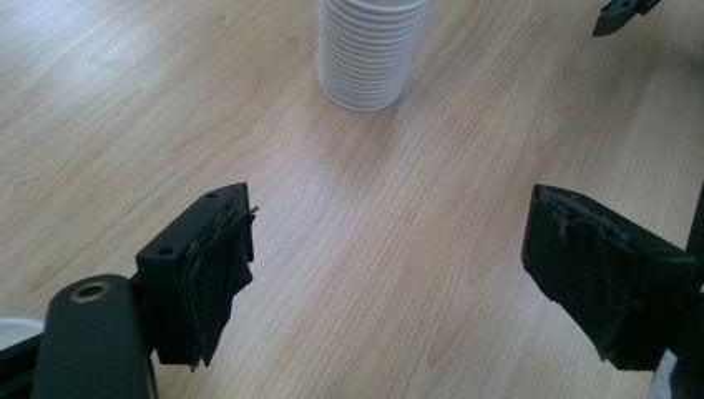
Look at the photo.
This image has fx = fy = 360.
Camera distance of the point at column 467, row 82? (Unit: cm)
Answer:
The camera is 30.9 centimeters from the point at column 467, row 82.
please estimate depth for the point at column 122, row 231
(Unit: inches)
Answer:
9.1 inches or so.
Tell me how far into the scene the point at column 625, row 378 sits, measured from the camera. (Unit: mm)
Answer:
The point at column 625, row 378 sits about 227 millimeters away.
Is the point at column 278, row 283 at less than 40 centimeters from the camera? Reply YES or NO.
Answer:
YES
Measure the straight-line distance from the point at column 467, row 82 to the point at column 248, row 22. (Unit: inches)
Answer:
7.7 inches or so.
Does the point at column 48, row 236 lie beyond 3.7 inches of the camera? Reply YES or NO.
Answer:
YES
